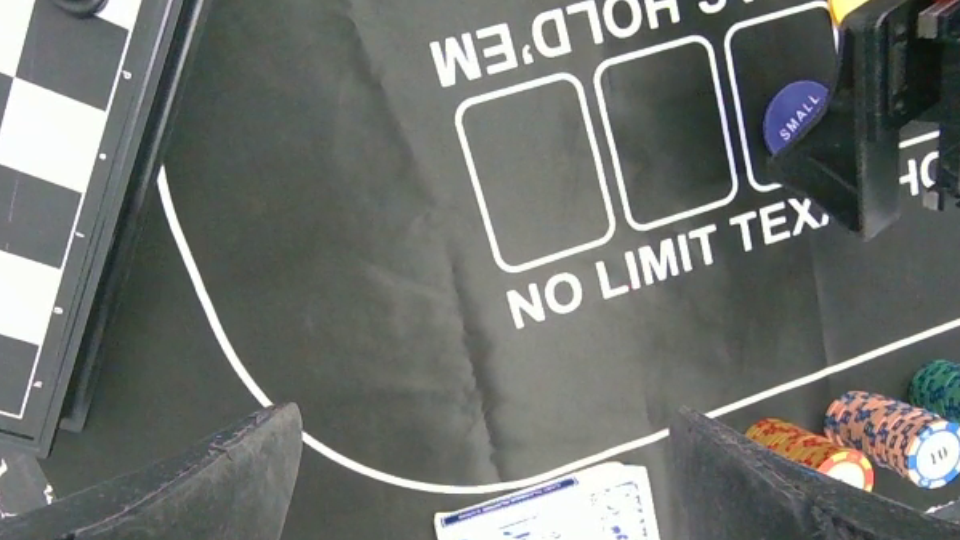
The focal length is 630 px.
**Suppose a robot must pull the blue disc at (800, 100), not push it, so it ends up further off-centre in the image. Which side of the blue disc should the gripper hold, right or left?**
Right.

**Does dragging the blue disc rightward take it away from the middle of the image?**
Yes.

